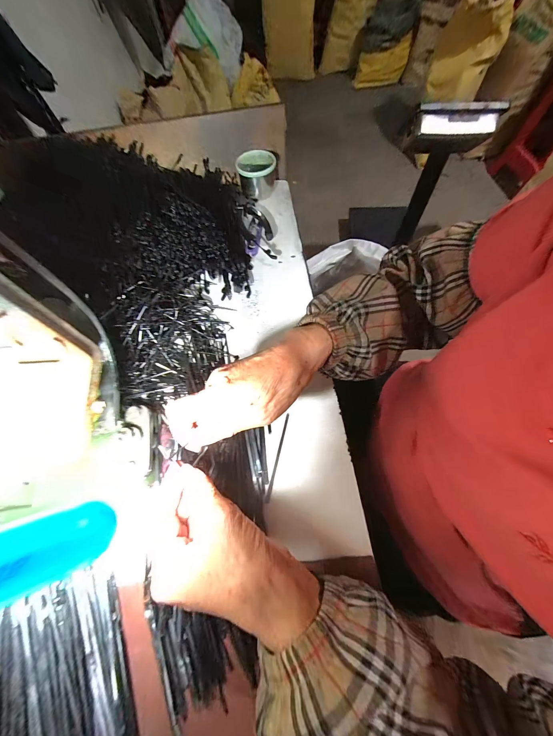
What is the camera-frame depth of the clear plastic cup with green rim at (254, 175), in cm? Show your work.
Edge pixels: (256, 149), (256, 200)
Real size parallel to the image plane ≈ 9.3 cm
Size in pixels = 200 − 149 = 51 px
Focal length ≈ 270 px
Distance from the camera = focal length × real size / size in pixels = 270 × 9.3 / 51 = 49.2 cm
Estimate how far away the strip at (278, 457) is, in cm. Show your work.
Edge pixels: (288, 413), (266, 503)
Real size parallel to the image plane ≈ 10.6 cm
Size in pixels = √((288 − 266)² + (503 − 413)²) = 93 px
Distance from the camera = focal length × real size / size in pixels = 270 × 10.6 / 93 = 30.8 cm
